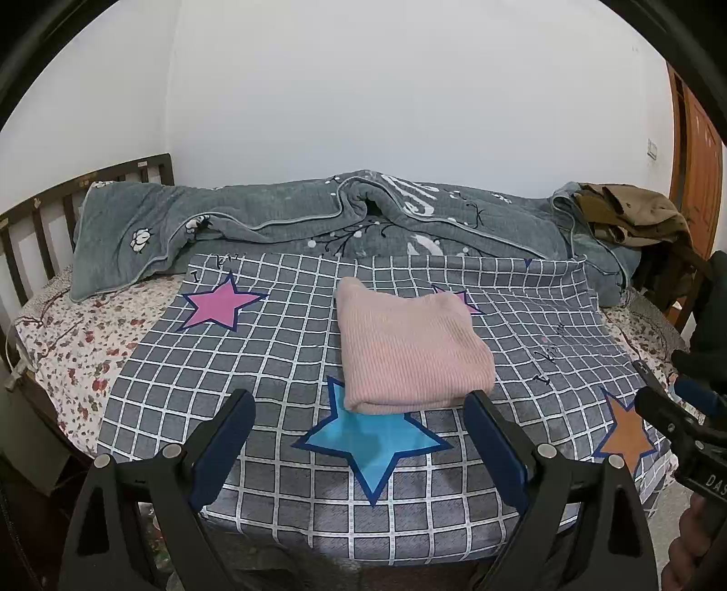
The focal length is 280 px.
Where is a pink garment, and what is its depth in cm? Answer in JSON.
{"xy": [412, 353], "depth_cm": 33.7}
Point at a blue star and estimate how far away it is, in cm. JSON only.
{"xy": [372, 442], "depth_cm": 29.1}
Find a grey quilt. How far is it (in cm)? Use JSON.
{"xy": [137, 230], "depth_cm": 56.3}
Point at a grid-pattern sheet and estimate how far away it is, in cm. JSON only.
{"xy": [440, 508], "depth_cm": 24.5}
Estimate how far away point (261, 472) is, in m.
0.267
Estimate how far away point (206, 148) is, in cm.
87.3
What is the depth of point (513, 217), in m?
0.681
